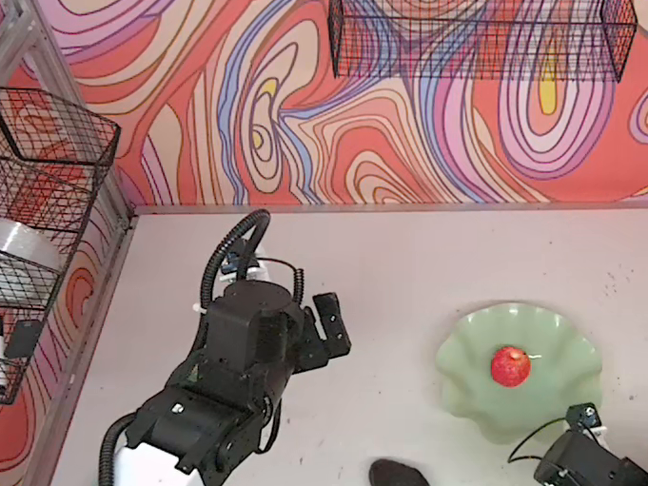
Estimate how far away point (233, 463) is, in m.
0.547
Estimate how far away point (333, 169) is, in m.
1.213
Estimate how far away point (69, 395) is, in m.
1.051
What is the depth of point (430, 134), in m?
1.172
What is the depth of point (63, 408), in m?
1.039
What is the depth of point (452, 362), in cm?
98.2
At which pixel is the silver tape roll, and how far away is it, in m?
(32, 251), 0.748 m
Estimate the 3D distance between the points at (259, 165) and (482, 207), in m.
0.404
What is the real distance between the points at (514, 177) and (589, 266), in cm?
21.2
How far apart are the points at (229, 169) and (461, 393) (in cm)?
57.4
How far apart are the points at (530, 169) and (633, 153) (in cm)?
17.8
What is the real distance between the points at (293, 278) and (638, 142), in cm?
75.9
